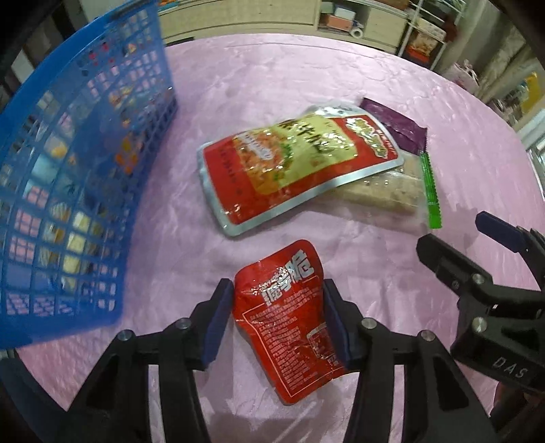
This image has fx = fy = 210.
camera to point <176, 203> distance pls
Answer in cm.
roughly 13.4 cm
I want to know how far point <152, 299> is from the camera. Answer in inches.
roughly 4.5 in
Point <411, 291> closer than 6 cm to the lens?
nope
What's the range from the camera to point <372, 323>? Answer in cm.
roughly 7.0 cm
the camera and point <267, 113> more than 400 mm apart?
nope
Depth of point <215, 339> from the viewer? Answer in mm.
roughly 73 mm
